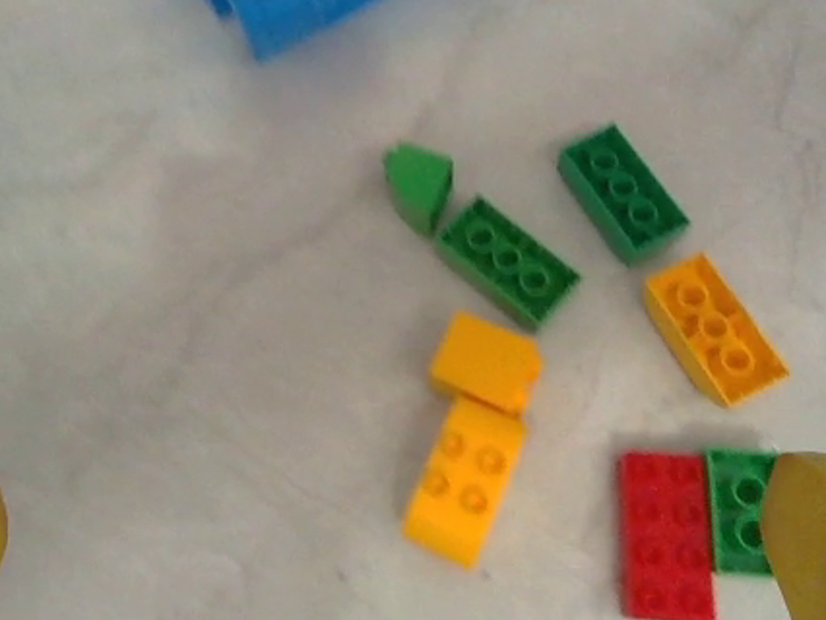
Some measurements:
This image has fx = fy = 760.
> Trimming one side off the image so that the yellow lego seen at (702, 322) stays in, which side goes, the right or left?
left
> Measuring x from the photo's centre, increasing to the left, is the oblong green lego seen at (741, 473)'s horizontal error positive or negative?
negative
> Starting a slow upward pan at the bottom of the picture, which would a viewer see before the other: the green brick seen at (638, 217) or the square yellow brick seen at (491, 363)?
the square yellow brick
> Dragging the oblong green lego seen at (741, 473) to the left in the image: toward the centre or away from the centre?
toward the centre
